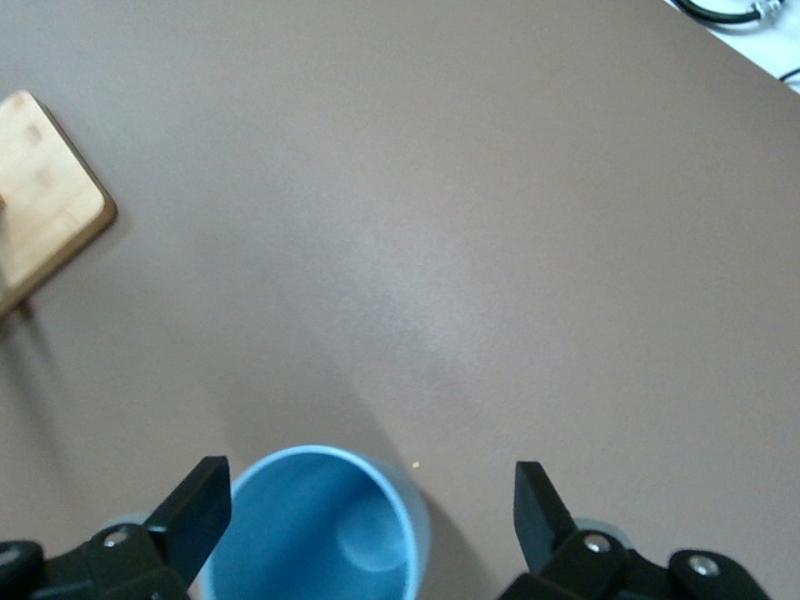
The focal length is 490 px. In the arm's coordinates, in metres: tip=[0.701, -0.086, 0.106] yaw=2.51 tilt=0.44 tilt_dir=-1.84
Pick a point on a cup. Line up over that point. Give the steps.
Cup: pixel (331, 524)
Where the gripper would land: (418, 479)
Gap right in the picture ≈ -0.046 m
Gap up in the picture ≈ -0.023 m
Picture right, in the arm's axes = (cos(yaw), sin(yaw)) = (cos(2.51), sin(2.51)) = (-0.807, 0.590)
Picture up, in the arm's axes = (-sin(yaw), cos(yaw)) = (-0.590, -0.807)
Move = gap right × picture right + gap up × picture up = -0.046 × (-0.807, 0.590) + (-0.023) × (-0.590, -0.807) = (0.051, -0.009) m
Goal = tip + move = (0.701, -0.086) + (0.051, -0.009) = (0.752, -0.095) m
Distance to move = √(0.051² + (-0.009)²) = 0.052 m
Lined up to begin with (within 0.02 m)? 0.052 ≥ 0.02, so no
